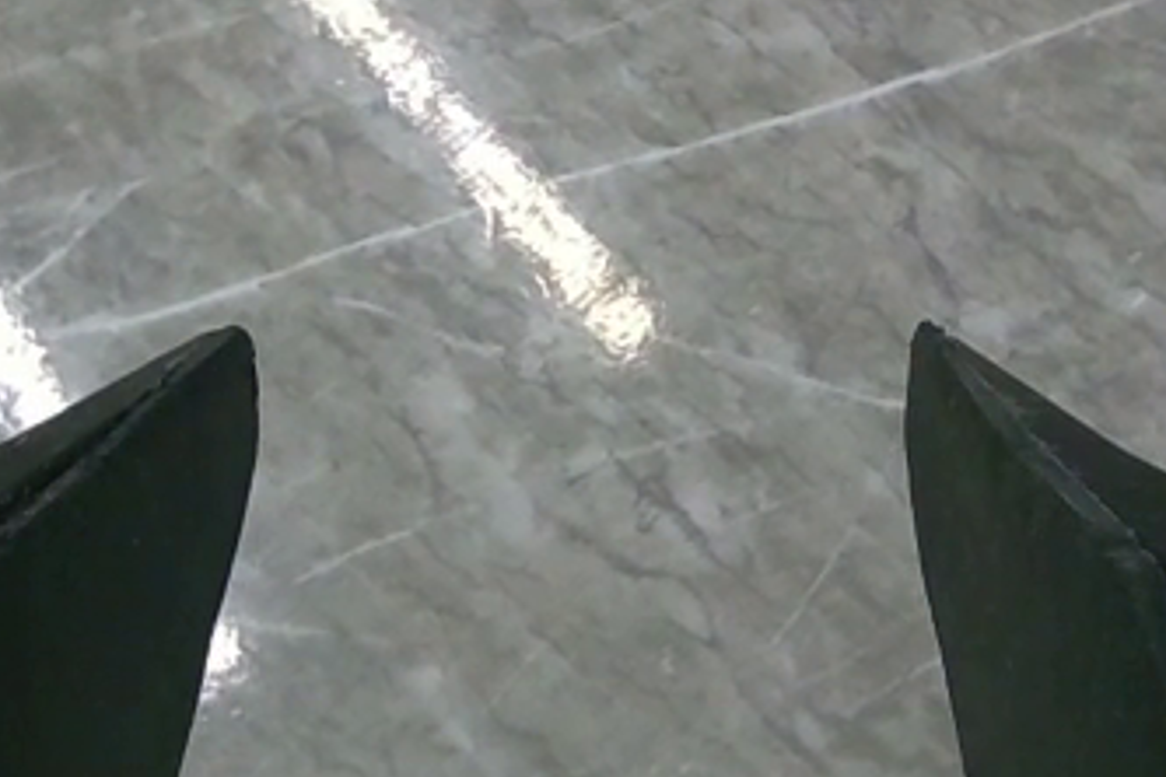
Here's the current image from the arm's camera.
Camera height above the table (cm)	35
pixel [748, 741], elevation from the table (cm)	0
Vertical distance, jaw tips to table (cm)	20
